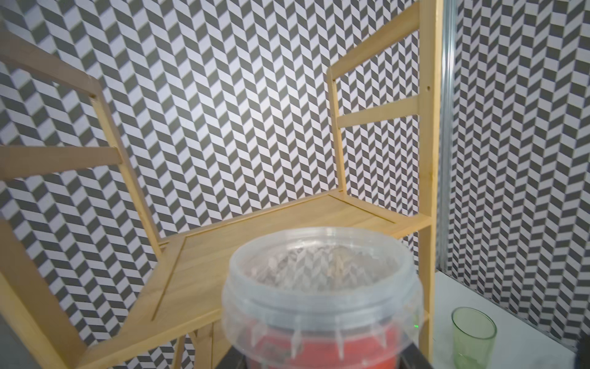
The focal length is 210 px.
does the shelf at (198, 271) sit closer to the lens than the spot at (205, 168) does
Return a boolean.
true
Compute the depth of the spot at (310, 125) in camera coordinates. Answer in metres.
0.579 m
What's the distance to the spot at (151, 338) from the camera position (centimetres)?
15.1 cm
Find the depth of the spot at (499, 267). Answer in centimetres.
67.7 cm
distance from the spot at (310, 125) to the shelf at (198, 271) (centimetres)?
45.9 cm
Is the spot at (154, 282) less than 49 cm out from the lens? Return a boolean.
true
